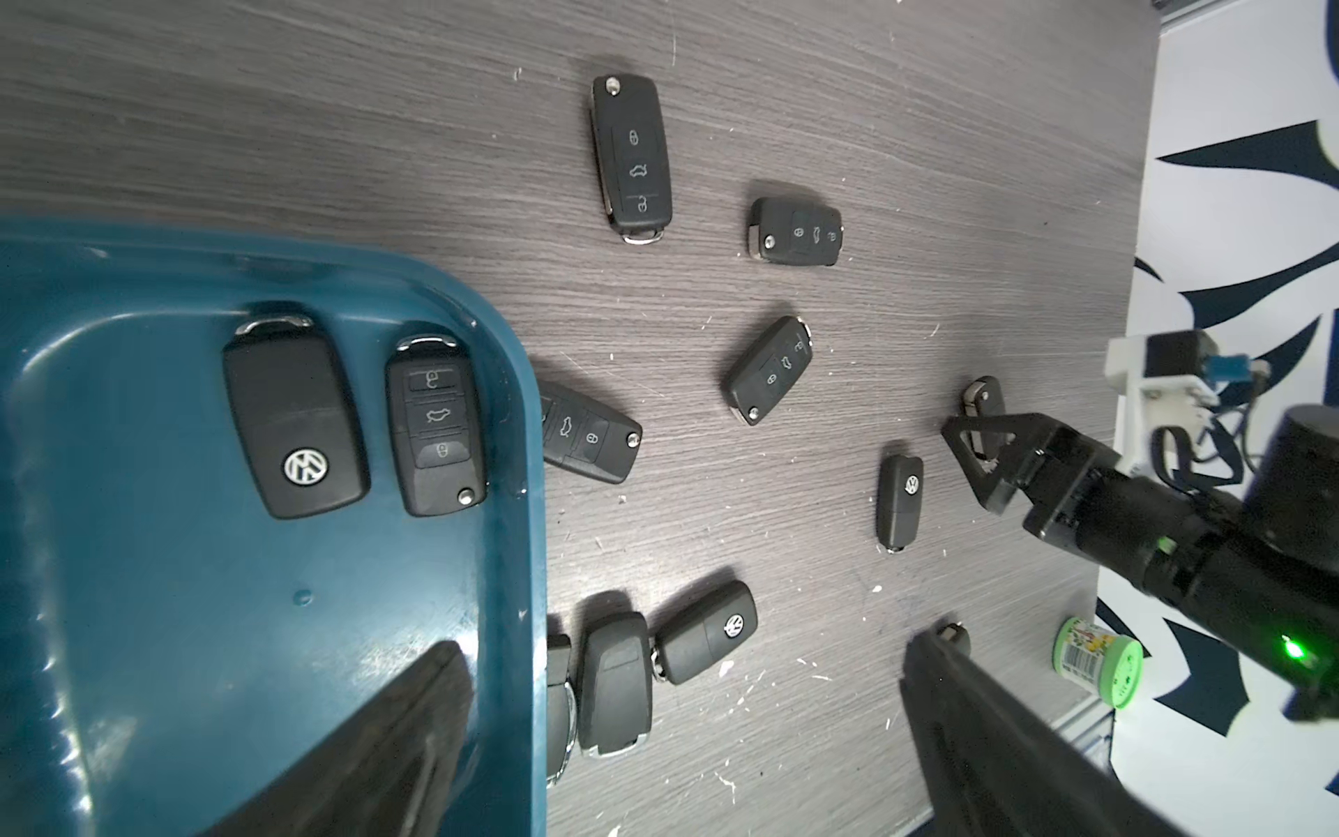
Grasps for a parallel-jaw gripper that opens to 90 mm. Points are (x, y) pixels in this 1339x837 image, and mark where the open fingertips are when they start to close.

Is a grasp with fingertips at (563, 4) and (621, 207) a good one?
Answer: No

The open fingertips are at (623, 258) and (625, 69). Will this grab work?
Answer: Yes

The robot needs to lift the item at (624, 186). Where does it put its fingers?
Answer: [[571, 169], [675, 167]]

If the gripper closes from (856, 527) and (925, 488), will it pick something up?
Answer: Yes

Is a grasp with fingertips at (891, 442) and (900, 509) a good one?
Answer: No

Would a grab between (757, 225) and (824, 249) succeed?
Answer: No

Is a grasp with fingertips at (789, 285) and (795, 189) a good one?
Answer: Yes

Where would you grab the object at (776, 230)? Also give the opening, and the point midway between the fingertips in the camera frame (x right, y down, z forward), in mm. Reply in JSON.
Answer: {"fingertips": [[789, 186], [790, 285]], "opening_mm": 54, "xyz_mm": [67, -95, 283]}

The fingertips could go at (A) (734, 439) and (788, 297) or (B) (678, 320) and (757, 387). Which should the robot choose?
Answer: A

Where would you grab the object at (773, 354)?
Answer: [[739, 329], [785, 402]]

